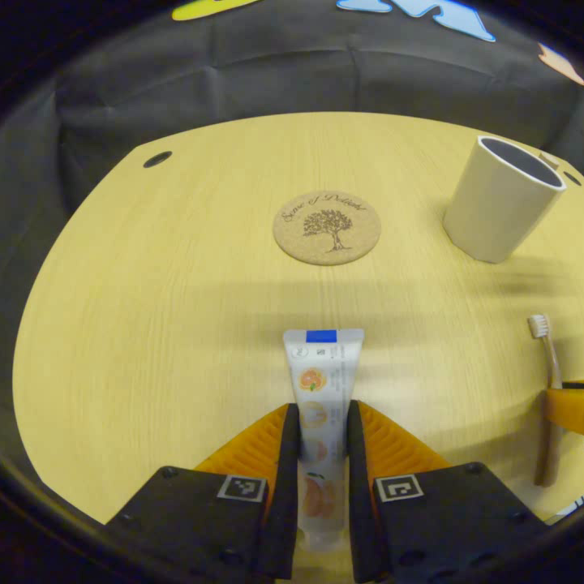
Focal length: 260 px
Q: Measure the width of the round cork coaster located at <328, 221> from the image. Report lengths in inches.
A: 4.6
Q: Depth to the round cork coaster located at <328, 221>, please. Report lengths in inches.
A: 10.9
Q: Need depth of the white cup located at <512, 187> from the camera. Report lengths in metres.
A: 0.162
